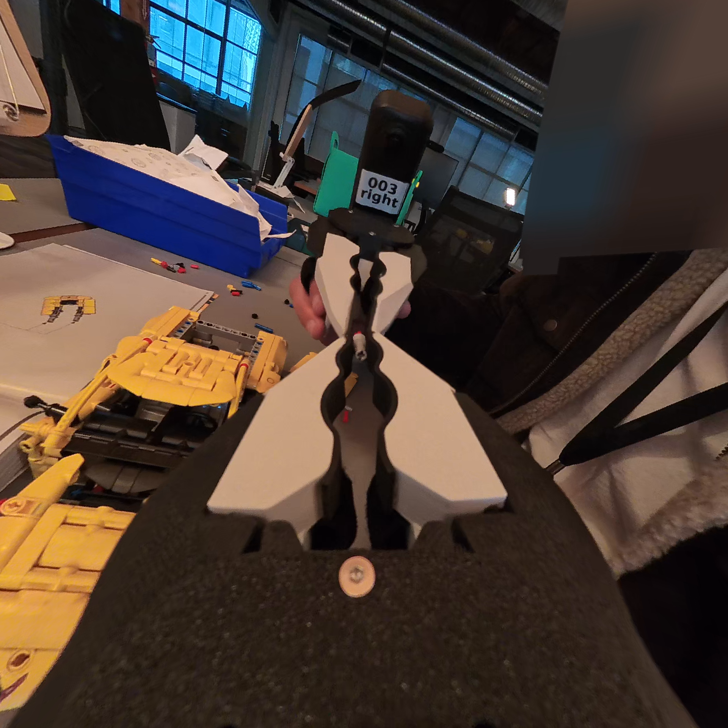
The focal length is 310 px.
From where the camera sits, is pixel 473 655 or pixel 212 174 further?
pixel 212 174

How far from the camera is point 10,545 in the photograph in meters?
0.12

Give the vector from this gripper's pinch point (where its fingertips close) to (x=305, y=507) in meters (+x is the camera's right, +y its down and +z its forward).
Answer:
(-0.013, 0.046, -0.085)

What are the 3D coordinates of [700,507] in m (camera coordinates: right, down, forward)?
(0.199, 0.085, 0.180)

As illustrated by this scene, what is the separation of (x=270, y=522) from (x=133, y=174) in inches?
21.64

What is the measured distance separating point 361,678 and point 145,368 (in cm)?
19.9

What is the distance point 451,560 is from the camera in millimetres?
52

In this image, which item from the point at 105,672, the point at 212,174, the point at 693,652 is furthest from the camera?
the point at 212,174

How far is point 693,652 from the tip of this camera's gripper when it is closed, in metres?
0.25

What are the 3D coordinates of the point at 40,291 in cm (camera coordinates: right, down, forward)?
(-31.7, -7.1, 29.9)

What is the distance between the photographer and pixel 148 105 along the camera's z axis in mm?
1196

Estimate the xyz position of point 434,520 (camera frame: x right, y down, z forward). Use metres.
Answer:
(0.015, 0.034, 0.066)

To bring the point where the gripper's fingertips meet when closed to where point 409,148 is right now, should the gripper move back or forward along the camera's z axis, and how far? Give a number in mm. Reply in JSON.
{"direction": "forward", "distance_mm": 67}

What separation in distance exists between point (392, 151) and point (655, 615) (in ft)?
1.15

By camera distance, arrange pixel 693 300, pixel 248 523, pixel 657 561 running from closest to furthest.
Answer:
pixel 248 523
pixel 657 561
pixel 693 300

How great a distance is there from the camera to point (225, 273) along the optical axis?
1.636 feet

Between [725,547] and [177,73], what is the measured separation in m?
7.37

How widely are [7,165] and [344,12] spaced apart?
494.3 cm

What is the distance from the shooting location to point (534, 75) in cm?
409.5

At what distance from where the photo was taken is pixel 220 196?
505mm

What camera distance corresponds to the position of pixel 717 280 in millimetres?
232

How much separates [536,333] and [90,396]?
1.316ft

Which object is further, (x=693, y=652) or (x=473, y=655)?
(x=693, y=652)

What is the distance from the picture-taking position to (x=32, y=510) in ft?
0.43

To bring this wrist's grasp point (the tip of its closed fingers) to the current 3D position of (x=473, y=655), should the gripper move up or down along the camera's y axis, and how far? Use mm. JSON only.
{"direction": "down", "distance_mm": 54}

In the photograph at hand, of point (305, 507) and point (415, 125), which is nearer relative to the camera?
point (305, 507)

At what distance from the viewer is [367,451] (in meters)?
0.29
